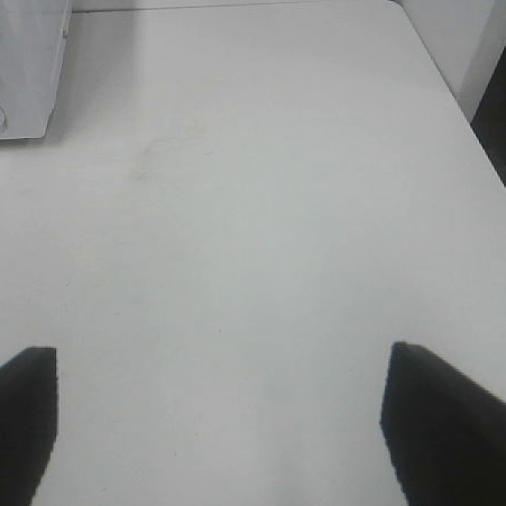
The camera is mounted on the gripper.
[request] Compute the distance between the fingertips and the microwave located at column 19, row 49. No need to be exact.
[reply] roughly 16 in
